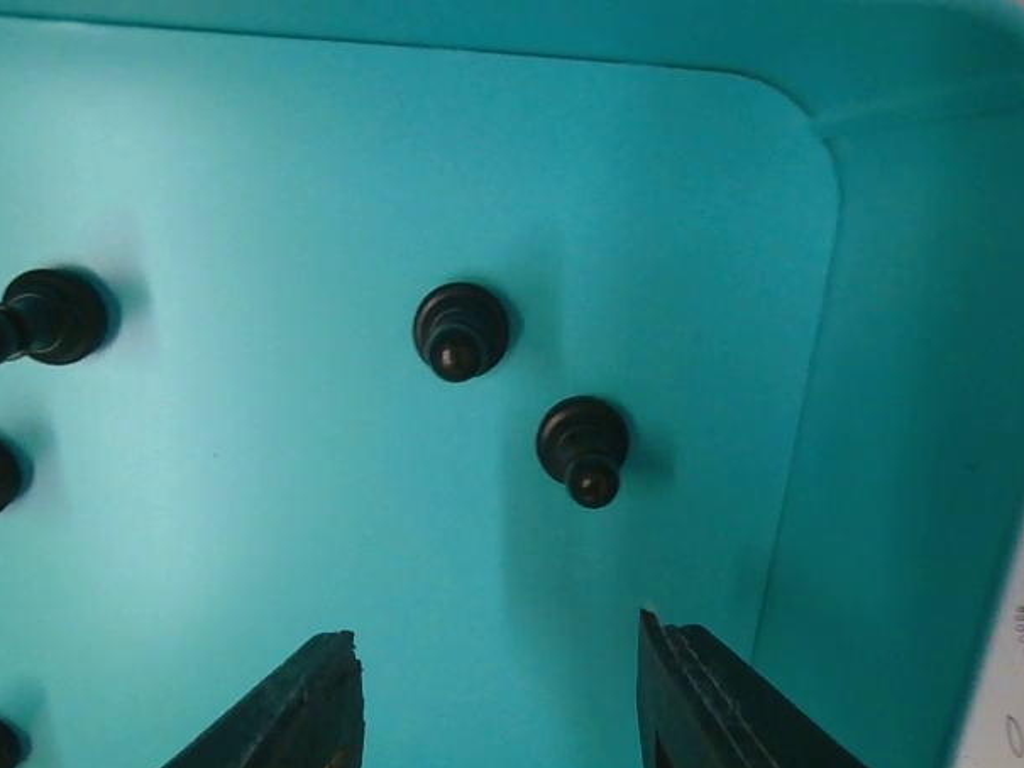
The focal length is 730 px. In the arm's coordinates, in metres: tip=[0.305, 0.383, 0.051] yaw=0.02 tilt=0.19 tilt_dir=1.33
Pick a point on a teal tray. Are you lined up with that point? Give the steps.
Teal tray: at (897, 337)
Where the gripper would land: (507, 543)
Gap right in the image ≈ 0.053 m
Gap up in the image ≈ 0.041 m
Image right, in the arm's axes = (cos(yaw), sin(yaw)) = (cos(0.02), sin(0.02)) = (1.000, 0.020)
Image up, in the arm's axes = (-sin(yaw), cos(yaw)) = (-0.020, 1.000)
Move = gap right × image right + gap up × image up = 0.053 × (1.000, 0.020) + 0.041 × (-0.020, 1.000) = (0.052, 0.042) m
Target = tip + move = (0.305, 0.383) + (0.052, 0.042) = (0.357, 0.425) m
Distance to move = √(0.052² + 0.042²) = 0.067 m
Lined up (within 0.02 m)? 0.067 ≥ 0.02, so no
